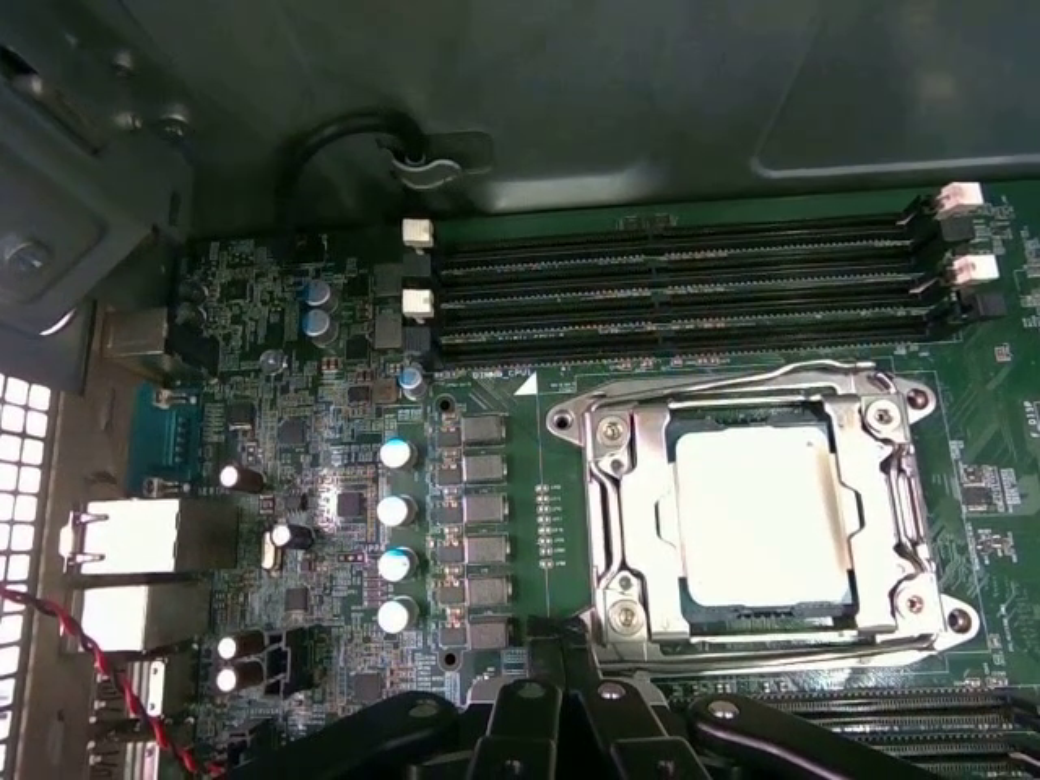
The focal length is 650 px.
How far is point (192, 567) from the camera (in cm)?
15.2
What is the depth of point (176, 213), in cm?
15.2
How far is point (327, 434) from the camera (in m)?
0.18
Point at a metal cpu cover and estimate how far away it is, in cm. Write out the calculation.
Position in the image: (759, 535)
Opposite edges: (590, 541), (923, 506)
Apparent size = √((923 − 590)² + (541 − 506)²) = 335 px
True size ≈ 8.3 cm
Depth = focal length × true size / apparent size = 650 × 8.3 / 335 = 16.1 cm
